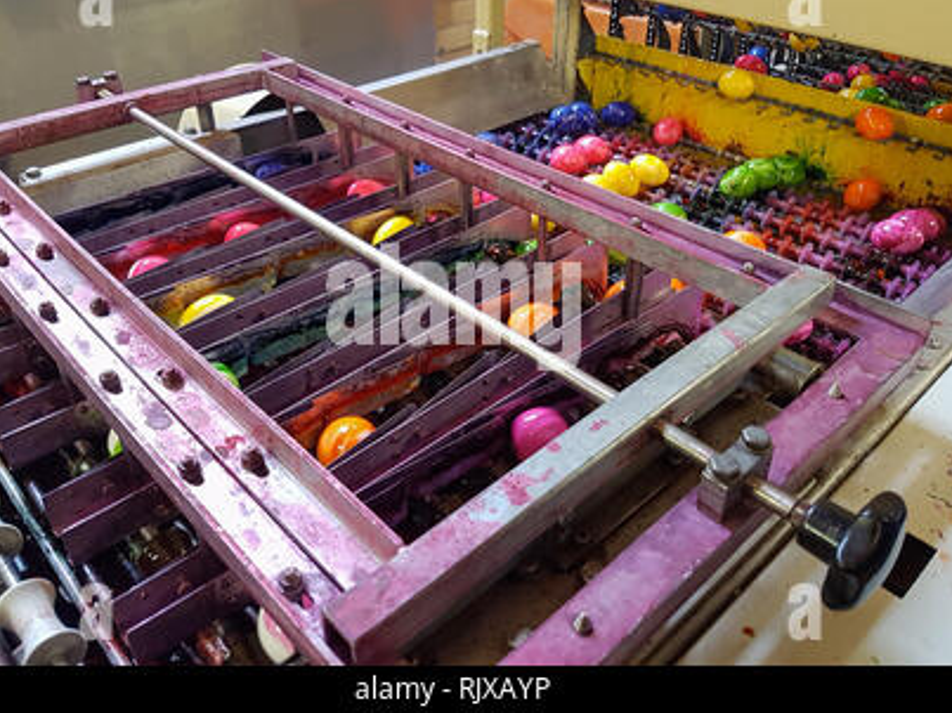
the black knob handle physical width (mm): 83
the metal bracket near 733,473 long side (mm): 74
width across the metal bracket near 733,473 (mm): 42
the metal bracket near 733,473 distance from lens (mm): 806
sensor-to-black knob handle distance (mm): 742
